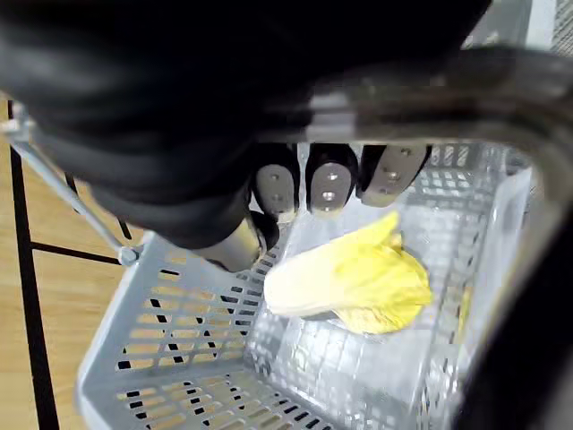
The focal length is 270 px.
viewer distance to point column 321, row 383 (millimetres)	302
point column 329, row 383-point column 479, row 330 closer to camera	point column 479, row 330
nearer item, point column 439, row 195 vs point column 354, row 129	point column 354, row 129
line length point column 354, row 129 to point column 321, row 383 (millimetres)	316
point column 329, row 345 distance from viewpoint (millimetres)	310
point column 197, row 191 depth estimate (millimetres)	62
